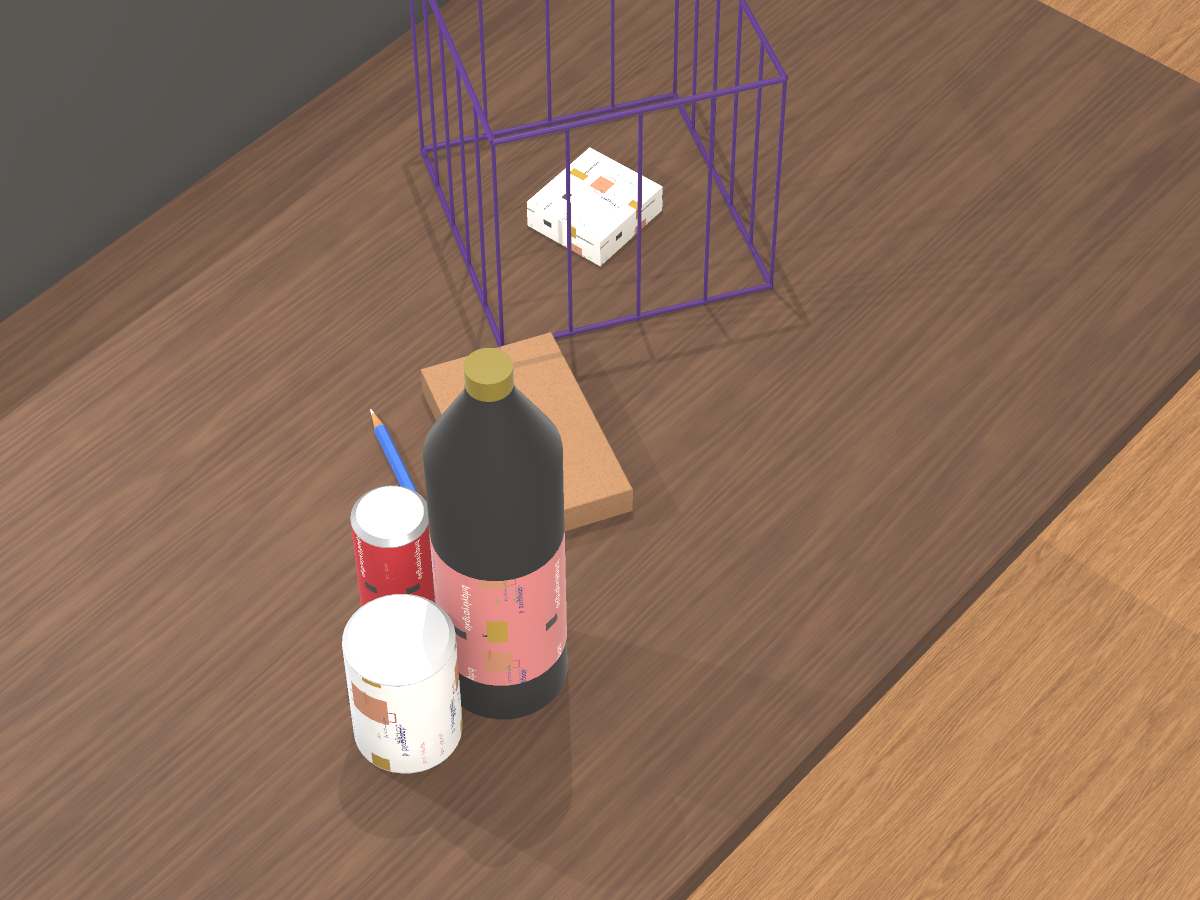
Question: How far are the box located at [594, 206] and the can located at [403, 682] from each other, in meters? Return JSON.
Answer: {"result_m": 0.54}

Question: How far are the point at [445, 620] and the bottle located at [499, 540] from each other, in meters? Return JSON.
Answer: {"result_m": 0.09}

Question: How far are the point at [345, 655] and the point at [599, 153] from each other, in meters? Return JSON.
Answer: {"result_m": 0.59}

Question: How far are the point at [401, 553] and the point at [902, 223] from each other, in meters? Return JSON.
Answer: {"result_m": 0.59}

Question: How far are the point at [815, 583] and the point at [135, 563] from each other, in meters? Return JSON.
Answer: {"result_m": 0.49}

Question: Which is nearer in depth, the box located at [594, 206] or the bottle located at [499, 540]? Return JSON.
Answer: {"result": "bottle"}

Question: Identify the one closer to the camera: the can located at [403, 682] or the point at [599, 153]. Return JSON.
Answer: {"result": "can located at [403, 682]"}

